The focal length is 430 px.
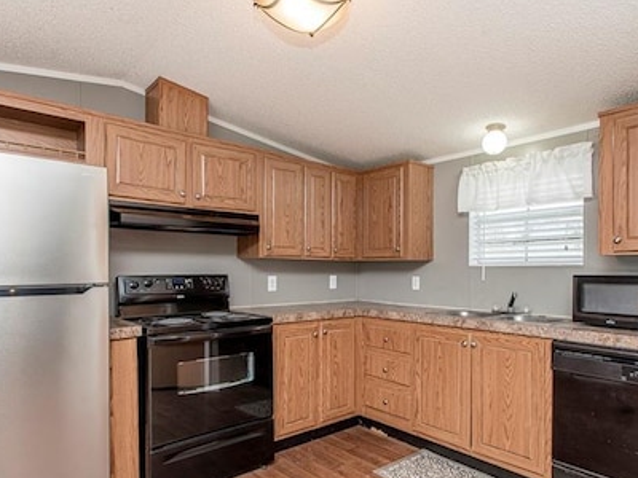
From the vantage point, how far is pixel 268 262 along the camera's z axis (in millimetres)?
3549

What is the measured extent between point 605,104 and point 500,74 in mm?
728

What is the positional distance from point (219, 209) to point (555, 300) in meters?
2.33

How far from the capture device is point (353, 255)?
374 cm

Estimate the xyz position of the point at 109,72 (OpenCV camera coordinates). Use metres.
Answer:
(-1.28, -1.00, 2.69)

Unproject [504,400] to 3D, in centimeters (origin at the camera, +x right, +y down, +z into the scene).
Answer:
(110, 96, 249)

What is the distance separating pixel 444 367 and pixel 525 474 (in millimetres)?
741

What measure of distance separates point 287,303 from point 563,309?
81.0 inches

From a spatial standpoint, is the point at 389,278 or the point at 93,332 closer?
the point at 93,332

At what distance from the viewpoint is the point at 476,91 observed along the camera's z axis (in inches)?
100

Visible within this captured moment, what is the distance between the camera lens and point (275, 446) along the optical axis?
2.83m

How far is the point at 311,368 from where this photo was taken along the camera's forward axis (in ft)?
10.0

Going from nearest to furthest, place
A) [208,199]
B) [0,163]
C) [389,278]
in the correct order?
[0,163] < [208,199] < [389,278]

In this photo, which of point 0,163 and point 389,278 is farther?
point 389,278

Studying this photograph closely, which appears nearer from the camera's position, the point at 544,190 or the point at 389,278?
the point at 544,190

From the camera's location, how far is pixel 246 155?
3.04 meters

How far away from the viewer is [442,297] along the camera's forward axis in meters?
3.52

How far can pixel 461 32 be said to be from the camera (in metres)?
2.06

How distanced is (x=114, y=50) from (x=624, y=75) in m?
2.66

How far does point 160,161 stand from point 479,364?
7.57 ft

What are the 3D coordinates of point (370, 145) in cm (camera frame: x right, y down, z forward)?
(41, -72, 349)

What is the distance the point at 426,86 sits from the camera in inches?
101

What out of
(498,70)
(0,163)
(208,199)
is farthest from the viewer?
(208,199)
